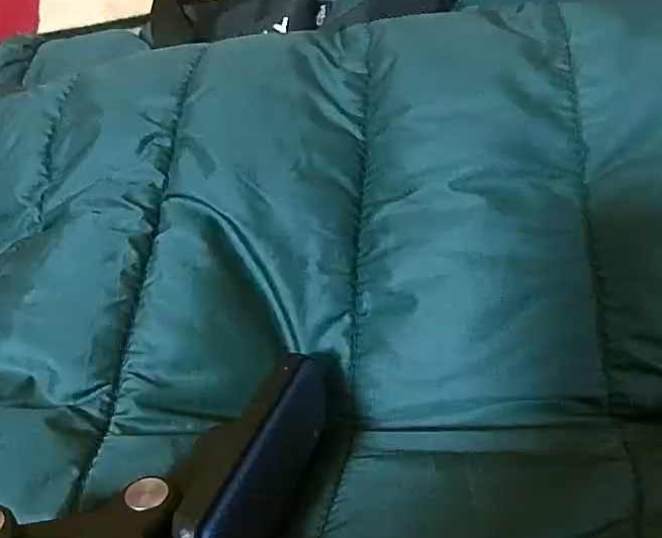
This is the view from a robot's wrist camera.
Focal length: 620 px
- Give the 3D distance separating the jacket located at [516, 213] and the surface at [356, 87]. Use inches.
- Just about 2.1 in.
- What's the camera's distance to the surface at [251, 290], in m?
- Roughly 0.132 m.
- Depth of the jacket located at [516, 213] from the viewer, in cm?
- 11.7 cm.
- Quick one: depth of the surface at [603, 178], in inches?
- Approximately 4.5 in.
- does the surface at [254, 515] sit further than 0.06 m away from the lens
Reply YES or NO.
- YES.
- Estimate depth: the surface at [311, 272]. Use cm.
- It's about 12.9 cm away.
